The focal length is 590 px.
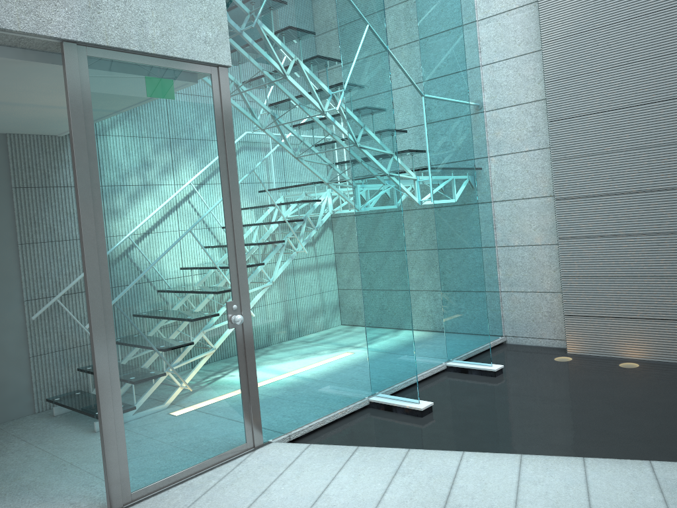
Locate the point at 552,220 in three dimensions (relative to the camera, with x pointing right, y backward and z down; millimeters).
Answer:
(1786, -4894, -109)

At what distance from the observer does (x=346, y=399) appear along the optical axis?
370 cm

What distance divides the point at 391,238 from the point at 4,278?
2.71 m

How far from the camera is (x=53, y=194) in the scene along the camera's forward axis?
4.35m

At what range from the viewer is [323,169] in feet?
12.0

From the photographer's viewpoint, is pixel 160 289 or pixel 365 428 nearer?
pixel 160 289

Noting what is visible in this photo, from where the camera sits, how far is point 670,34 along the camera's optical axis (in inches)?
160

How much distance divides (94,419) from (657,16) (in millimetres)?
4752

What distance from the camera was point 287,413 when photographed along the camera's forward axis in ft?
10.9

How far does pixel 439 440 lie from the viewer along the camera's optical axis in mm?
3177

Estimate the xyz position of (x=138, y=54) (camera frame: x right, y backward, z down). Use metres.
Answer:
(-0.94, -2.76, -0.84)

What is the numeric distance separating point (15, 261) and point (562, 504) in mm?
3765

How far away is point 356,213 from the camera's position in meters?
3.84

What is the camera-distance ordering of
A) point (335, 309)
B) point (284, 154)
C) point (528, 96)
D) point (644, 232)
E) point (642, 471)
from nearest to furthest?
1. point (642, 471)
2. point (284, 154)
3. point (335, 309)
4. point (644, 232)
5. point (528, 96)

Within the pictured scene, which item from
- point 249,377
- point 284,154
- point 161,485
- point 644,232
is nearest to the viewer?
point 161,485

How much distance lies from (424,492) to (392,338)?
4.33 ft

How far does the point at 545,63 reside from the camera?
464 cm

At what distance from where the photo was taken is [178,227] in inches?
113

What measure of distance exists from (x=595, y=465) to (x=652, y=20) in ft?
10.3

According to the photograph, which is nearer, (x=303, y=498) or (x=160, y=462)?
(x=303, y=498)

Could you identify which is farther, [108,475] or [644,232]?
[644,232]

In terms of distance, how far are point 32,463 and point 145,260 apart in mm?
1466

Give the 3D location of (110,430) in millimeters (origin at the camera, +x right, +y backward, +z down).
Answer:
(-996, -2555, 857)
